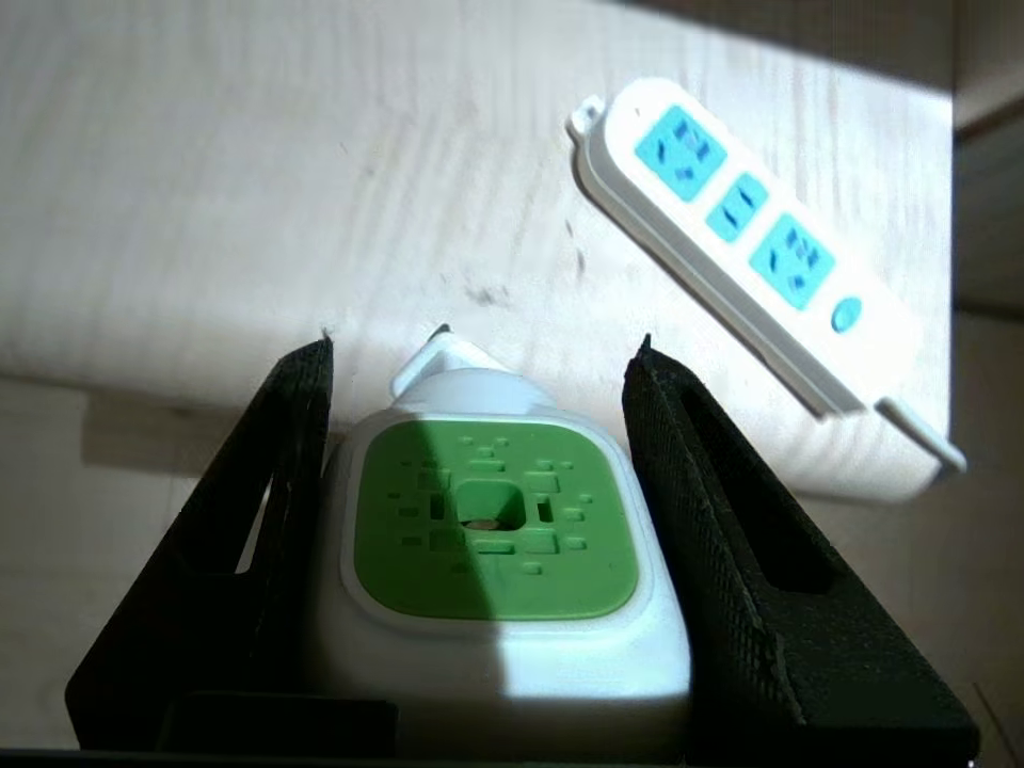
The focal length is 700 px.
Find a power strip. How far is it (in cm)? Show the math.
Pixel: (750, 239)
Edges: (729, 329), (828, 227)
Apparent size = √((828 − 729)² + (329 − 227)²) = 142 px
Actual size ≈ 5.7 cm
Depth = focal length × actual size ÷ apparent size = 700 × 5.7 ÷ 142 = 28.1 cm
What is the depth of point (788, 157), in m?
0.33
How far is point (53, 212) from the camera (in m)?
0.26
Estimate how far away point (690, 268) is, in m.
0.29
